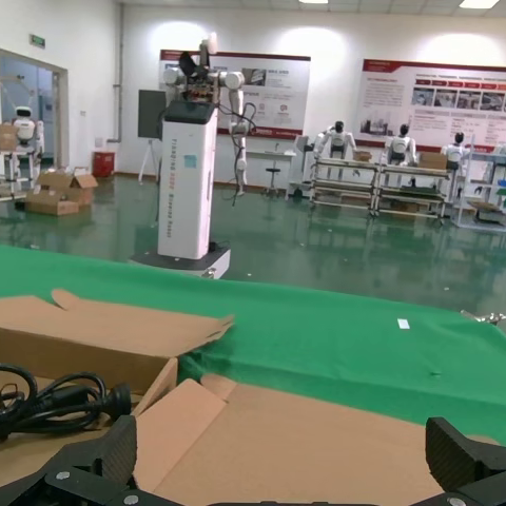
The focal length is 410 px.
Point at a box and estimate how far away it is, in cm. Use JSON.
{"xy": [429, 160], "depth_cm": 563.0}
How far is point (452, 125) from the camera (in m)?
5.909
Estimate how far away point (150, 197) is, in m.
5.877
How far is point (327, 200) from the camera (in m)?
6.020
